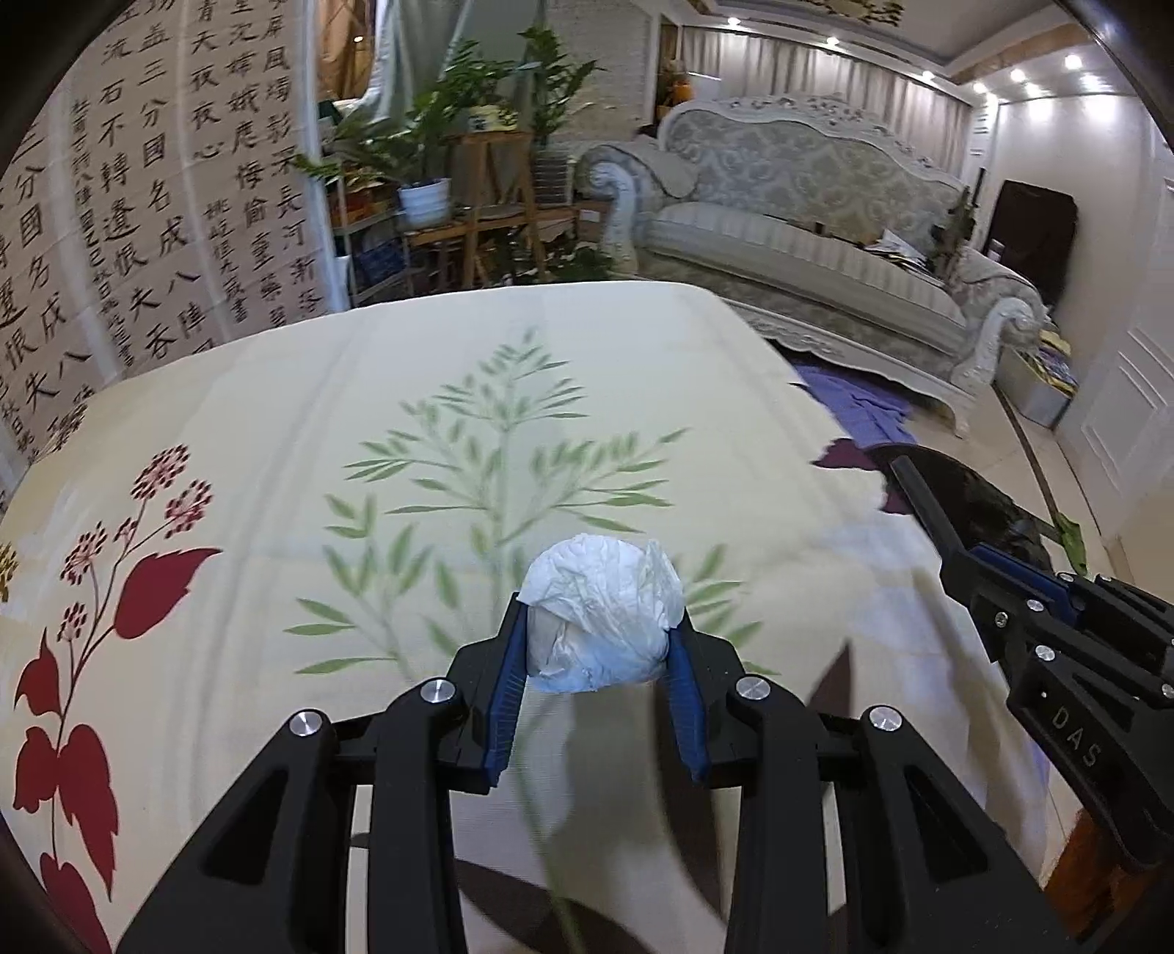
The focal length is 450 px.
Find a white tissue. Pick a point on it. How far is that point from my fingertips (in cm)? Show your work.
Where the fingertips would meet: pixel (592, 611), depth ≈ 13.1 cm
White tissue: pixel (605, 601), depth ≈ 9.7 cm
Forward = object depth - fingertip depth = 9.7 - 13.1 = -3.4 cm
Right of the fingertips ≈ 0.3 cm
Down from the fingertips ≈ -1.1 cm
Distance = sqrt(forward^2 + right^2 + down^2) = sqrt((-3.4)^2 + 0.3^2 + (-1.1)^2) = 3.6 cm
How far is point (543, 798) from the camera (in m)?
0.11
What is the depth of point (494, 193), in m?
1.23
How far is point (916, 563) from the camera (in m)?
0.18
